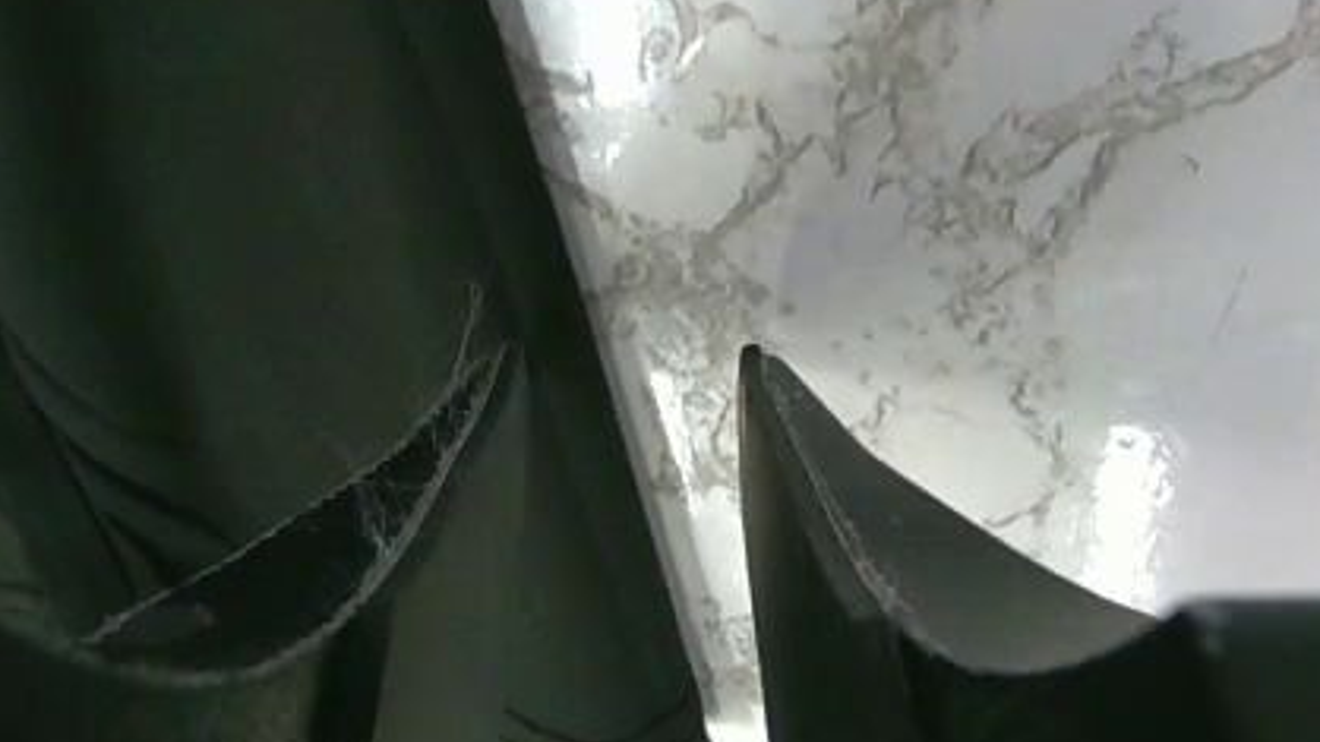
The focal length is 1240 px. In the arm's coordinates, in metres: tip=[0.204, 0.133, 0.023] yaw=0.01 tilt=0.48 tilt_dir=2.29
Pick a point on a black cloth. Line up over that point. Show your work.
Black cloth: pixel (93, 194)
Where the gripper would land: (664, 321)
Gap right in the picture ~ -0.087 m
Gap up in the picture ~ 0.006 m
Picture right, in the arm's axes = (cos(yaw), sin(yaw)) = (cos(0.01), sin(0.01)) = (1.000, 0.010)
Picture up, in the arm's axes = (-sin(yaw), cos(yaw)) = (-0.010, 1.000)
Move = gap right * picture right + gap up * picture up = -0.087 * (1.000, 0.010) + 0.006 * (-0.010, 1.000) = (-0.087, 0.005) m
New position = tip + move = (0.204, 0.133) + (-0.087, 0.005) = (0.117, 0.138) m
Distance to move = sqrt((-0.087)**2 + 0.005**2) = 0.087 m
Already lined up (within 0.02 m)? 0.087 >= 0.02, so no
